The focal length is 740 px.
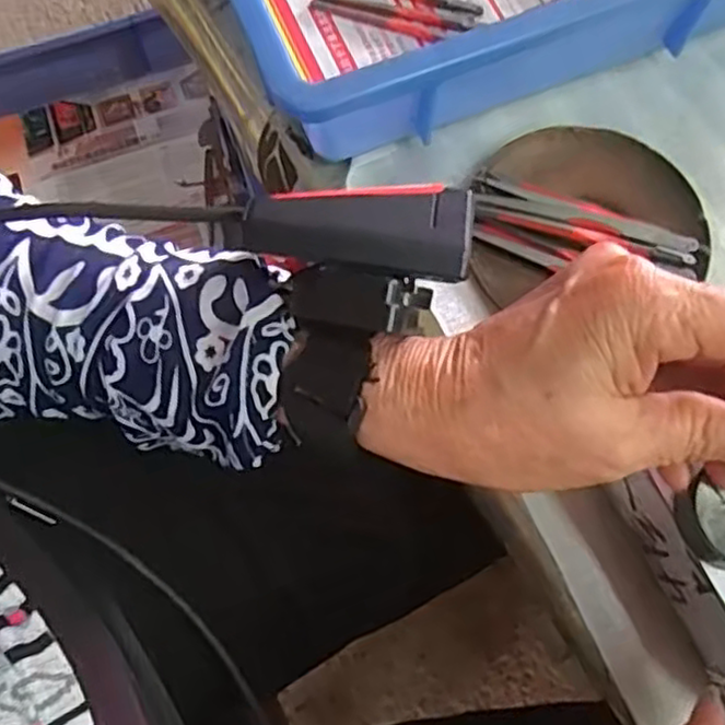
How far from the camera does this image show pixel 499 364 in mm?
208

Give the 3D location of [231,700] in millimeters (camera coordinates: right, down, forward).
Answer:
(-69, 177, 424)

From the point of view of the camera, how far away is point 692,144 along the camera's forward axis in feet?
1.207

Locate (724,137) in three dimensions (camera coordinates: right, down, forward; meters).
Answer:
(0.190, -0.119, 0.368)

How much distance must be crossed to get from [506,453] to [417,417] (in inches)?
1.07

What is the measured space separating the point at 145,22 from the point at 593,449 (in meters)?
0.622

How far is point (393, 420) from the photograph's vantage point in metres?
0.221

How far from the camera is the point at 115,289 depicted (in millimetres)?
247

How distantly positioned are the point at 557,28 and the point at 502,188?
7.4 cm

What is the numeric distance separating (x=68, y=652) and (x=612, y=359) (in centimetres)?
21.8

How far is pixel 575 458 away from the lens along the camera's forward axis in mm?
208

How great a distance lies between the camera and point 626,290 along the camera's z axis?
0.197m

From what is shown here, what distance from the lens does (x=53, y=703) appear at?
0.268m

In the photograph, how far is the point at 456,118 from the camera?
36.9 centimetres

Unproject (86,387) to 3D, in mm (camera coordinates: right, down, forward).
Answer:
(-93, 7, 258)

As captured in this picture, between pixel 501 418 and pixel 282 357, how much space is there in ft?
0.226

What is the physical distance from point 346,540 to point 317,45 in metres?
0.268

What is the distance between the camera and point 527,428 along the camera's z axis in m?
0.207
